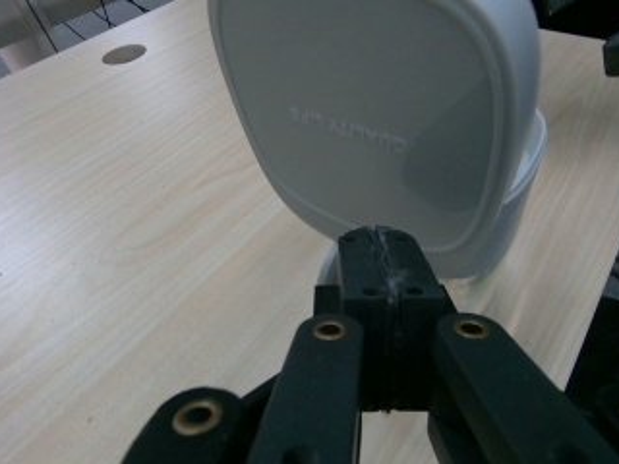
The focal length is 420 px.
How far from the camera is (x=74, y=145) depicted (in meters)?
0.372

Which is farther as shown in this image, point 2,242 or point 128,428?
point 2,242

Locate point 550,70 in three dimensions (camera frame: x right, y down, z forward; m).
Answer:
(0.224, -0.150, 0.372)

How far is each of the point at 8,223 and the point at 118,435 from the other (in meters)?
0.195

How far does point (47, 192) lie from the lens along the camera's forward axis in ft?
1.089

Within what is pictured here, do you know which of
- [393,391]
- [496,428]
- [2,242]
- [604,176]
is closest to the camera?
[496,428]

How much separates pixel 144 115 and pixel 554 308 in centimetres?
36.5

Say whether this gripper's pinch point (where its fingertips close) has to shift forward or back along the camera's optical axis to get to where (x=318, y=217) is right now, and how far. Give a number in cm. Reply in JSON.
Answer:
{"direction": "forward", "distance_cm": 6.1}

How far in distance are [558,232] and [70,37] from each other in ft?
5.643

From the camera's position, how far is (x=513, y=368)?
60 mm

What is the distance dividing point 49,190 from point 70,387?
0.175 m

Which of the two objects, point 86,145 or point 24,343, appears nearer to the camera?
point 24,343

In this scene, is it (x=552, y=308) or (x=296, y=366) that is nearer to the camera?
(x=296, y=366)

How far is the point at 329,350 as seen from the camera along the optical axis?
66 mm

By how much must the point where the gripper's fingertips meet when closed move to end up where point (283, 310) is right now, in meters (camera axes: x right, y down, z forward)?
(-0.032, 0.036, 0.123)

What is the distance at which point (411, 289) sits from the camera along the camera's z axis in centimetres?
8.0

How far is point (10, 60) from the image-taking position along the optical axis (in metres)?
1.361

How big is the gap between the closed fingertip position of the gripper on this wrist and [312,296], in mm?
130

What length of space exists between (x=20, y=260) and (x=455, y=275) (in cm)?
27.7

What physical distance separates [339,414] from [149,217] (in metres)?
0.273

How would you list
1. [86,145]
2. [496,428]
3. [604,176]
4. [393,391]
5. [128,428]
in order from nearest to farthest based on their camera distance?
[496,428], [393,391], [128,428], [604,176], [86,145]

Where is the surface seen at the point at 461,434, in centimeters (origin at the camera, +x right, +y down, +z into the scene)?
(2.6, 3.4, 6.9)

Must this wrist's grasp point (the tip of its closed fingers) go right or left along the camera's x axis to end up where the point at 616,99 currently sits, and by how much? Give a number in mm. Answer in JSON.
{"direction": "right", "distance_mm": 240}

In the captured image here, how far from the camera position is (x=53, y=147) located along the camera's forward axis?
1.221ft

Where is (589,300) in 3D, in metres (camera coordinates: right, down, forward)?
(0.150, 0.037, 0.213)

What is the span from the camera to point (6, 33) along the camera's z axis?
125.6 centimetres

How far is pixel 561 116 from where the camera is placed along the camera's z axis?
12.69 inches
